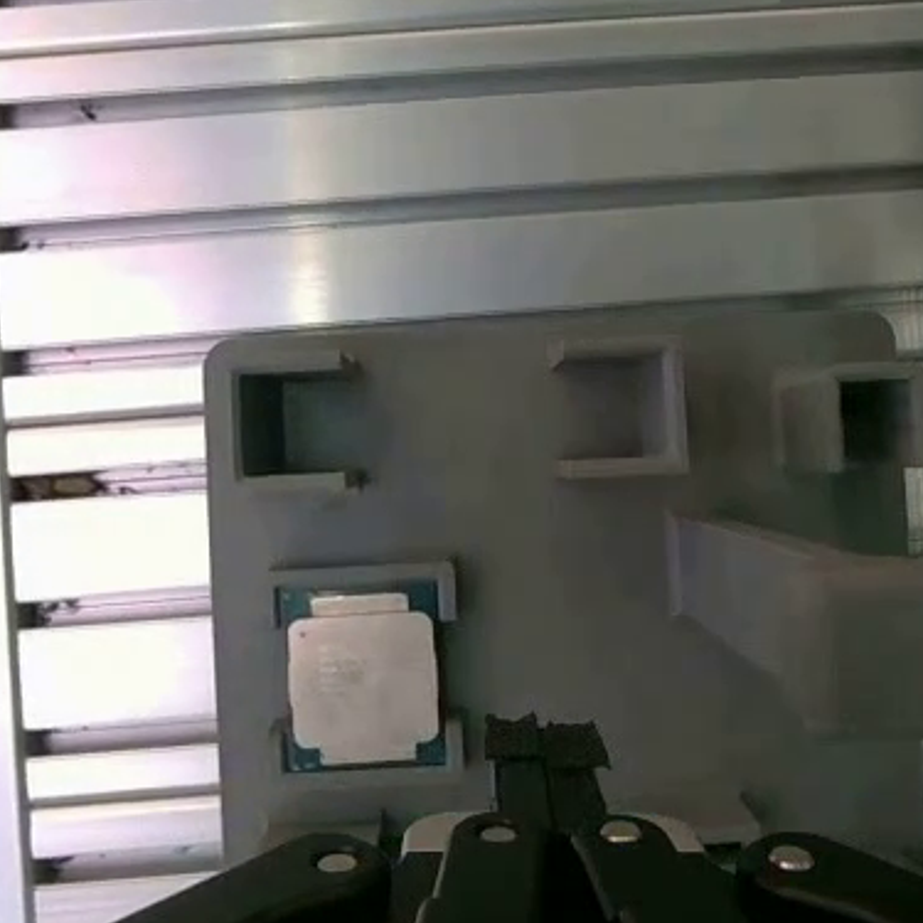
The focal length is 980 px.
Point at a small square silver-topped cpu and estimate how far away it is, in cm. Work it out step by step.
Position in the image: (363, 668)
Edge pixels: (359, 615), (368, 764)
Apparent size = √((368 - 359)² + (764 - 615)²) = 149 px
Physical size ≈ 4.4 cm
Depth = focal length · physical size / apparent size = 980 · 4.4 / 149 = 28.9 cm
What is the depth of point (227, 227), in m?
0.312
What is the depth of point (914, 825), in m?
0.304
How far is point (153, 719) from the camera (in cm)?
30.4
